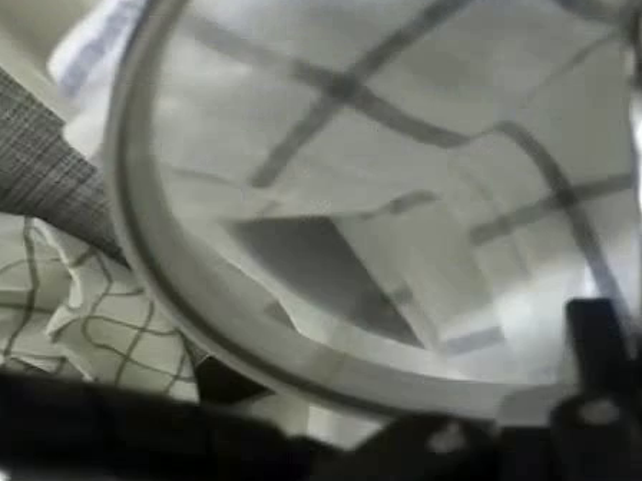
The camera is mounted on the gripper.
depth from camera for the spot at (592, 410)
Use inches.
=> Around 5.1 in
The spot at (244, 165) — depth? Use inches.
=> Around 7.9 in
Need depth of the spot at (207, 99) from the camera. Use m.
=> Around 0.187 m
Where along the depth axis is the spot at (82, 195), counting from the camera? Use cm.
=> Around 66.8 cm
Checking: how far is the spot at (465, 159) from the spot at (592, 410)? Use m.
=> Around 0.090 m
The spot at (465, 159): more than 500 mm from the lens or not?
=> No
